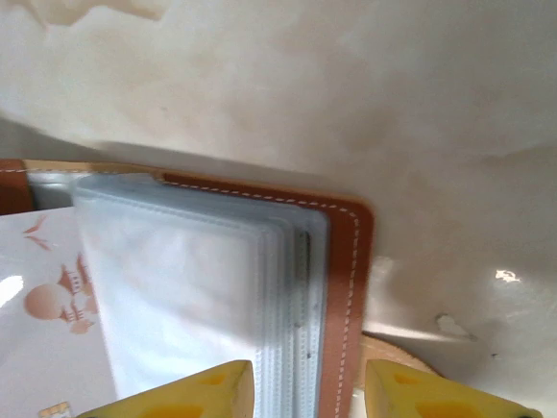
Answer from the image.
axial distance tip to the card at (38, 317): 0.019 meters
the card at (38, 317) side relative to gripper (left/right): left
